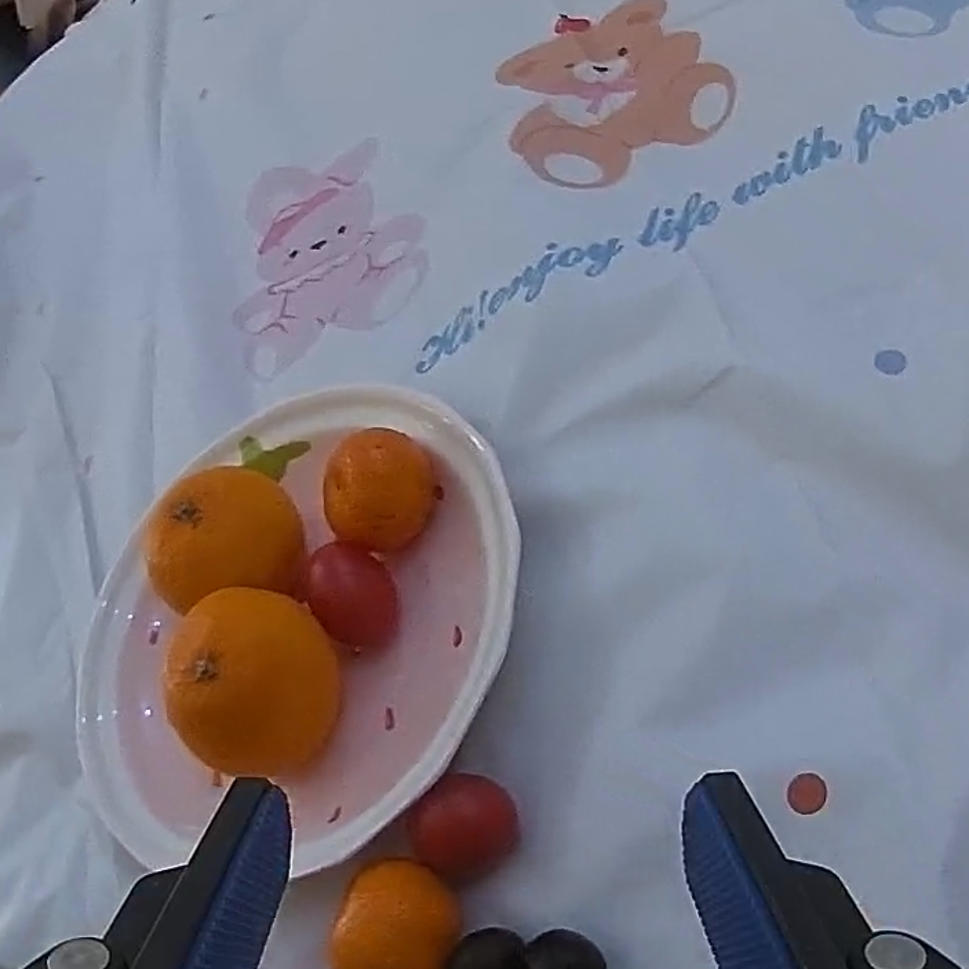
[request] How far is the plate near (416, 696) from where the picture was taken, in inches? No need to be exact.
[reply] Estimated at 11 in.
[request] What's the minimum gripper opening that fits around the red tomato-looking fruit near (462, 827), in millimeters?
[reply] 29 mm wide.
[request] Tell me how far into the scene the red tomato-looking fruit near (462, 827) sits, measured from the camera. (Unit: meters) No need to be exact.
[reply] That's 0.23 m.
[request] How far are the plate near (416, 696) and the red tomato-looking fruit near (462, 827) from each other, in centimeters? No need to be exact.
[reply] Close to 6 cm.
